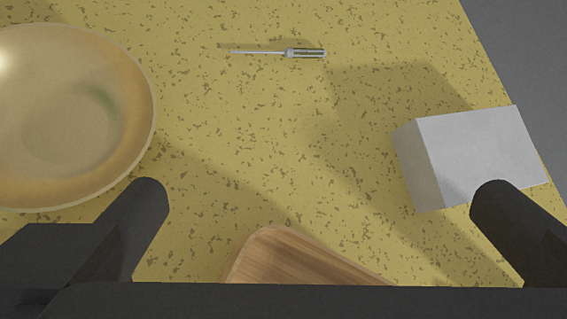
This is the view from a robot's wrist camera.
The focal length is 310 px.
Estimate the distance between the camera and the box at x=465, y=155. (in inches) 13 inches.
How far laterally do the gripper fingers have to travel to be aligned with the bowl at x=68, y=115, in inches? Left: 8 inches.
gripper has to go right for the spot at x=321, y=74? Yes.
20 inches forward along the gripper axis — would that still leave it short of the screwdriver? No.
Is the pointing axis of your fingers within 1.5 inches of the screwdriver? Yes.
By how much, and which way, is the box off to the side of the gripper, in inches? Right: 7 inches.
